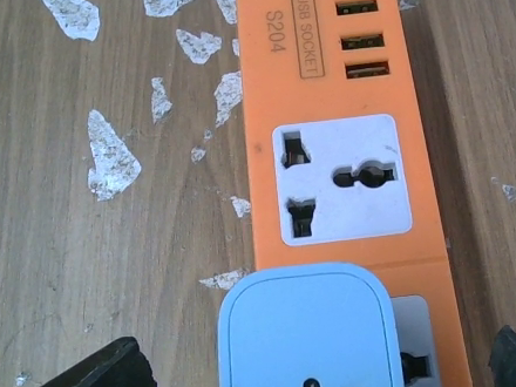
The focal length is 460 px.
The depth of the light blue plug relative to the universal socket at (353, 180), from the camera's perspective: closer.
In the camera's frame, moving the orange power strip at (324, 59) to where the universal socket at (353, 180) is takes 0.8 centimetres to the right, 3.5 centimetres down and 0.6 centimetres back.
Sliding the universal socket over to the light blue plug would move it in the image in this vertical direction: down.
